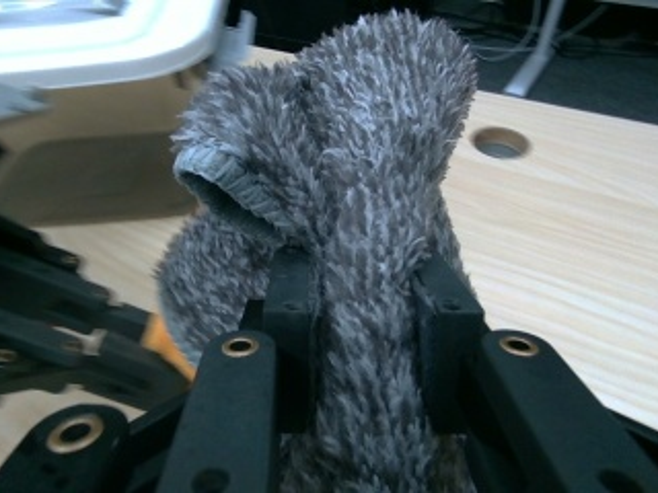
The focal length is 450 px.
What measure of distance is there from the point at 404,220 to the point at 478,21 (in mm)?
2361

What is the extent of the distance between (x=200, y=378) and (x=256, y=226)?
4.1 cm

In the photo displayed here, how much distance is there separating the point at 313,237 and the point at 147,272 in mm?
246

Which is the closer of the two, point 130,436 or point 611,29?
point 130,436

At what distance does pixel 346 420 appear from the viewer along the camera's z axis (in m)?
0.08

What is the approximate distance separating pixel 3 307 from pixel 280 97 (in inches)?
5.72

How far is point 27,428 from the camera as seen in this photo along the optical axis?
231mm

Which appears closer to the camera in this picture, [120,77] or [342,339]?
[342,339]

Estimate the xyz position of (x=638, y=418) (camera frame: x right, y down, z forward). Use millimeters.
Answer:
(158, 88, 232)

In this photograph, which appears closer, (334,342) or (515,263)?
(334,342)

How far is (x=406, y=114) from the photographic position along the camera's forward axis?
3.62 inches

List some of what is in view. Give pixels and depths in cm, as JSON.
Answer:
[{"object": "sock", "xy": [362, 206], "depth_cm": 8.6}]

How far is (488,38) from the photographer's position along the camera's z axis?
197.1 cm

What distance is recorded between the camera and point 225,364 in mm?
66

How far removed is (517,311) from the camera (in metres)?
0.28

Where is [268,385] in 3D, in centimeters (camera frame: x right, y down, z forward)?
(-0.9, 1.9, 6.2)

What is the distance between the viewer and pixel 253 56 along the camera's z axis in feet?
1.76

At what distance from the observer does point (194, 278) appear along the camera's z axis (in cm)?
9.8
